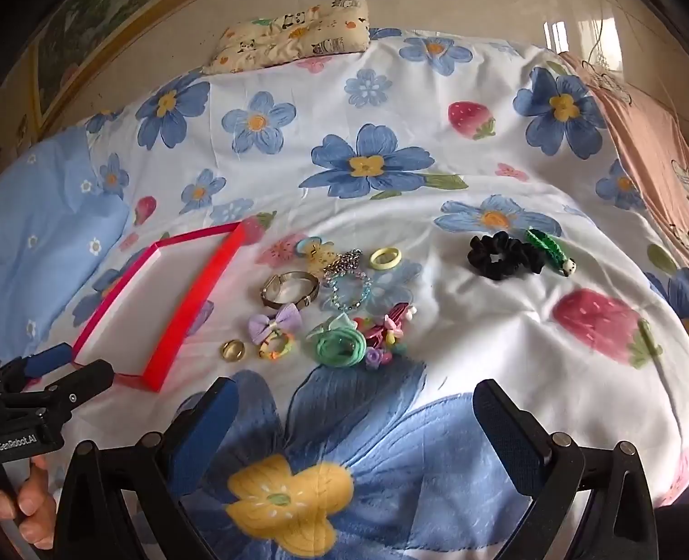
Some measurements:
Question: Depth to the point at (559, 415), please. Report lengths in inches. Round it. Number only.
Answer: 5

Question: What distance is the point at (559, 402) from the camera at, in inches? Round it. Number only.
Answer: 5

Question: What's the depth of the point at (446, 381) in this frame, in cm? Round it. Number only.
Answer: 15

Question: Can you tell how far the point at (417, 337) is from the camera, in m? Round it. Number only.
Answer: 0.21

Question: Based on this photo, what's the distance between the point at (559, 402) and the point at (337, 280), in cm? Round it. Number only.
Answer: 24

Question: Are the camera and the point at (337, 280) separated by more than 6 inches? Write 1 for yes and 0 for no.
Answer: 1

